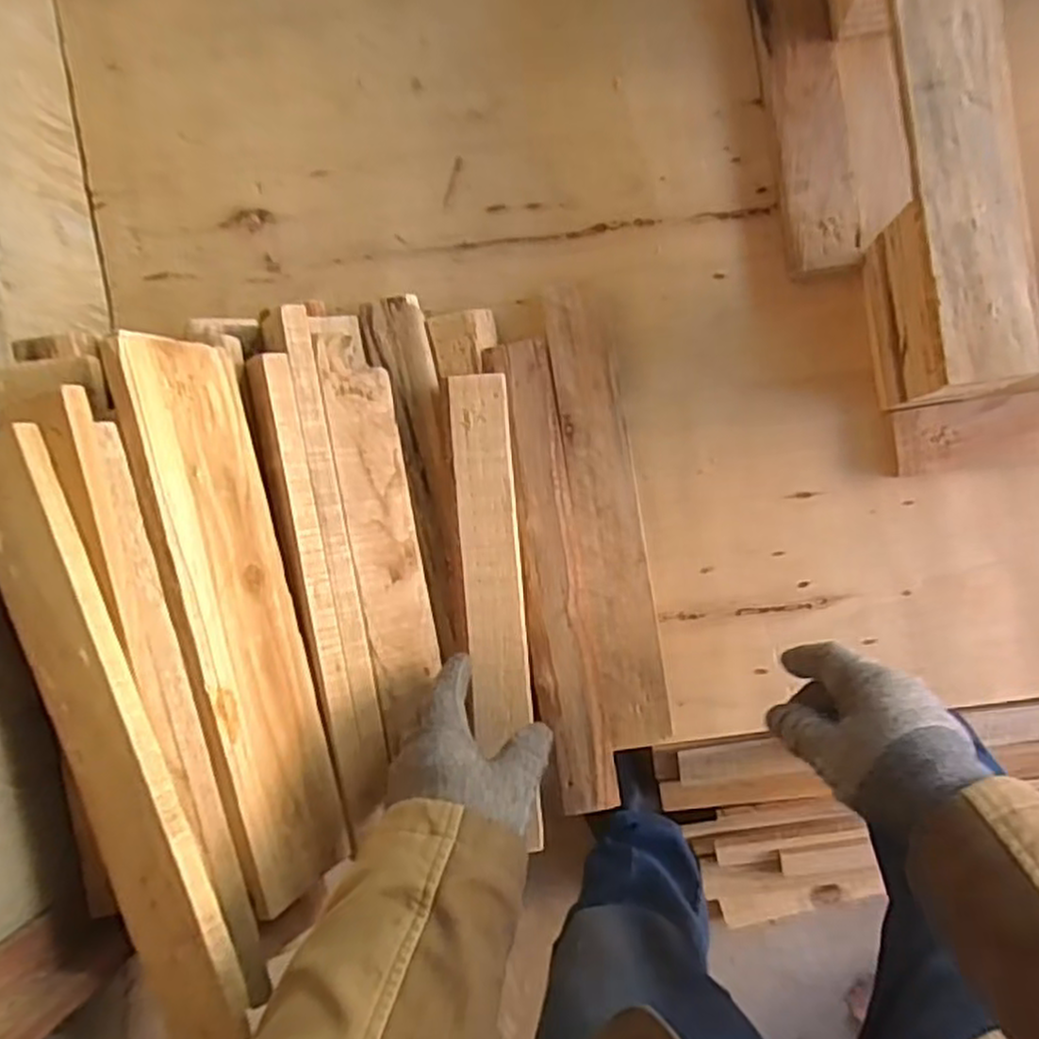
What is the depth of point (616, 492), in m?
0.56
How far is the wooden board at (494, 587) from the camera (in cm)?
55.4
